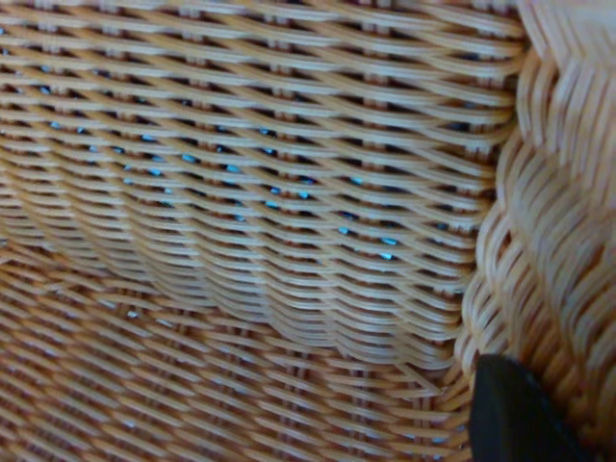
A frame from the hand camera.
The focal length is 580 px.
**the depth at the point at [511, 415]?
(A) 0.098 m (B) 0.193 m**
(A) 0.098 m

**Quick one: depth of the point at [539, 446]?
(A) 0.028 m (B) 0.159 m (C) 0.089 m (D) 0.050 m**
(C) 0.089 m

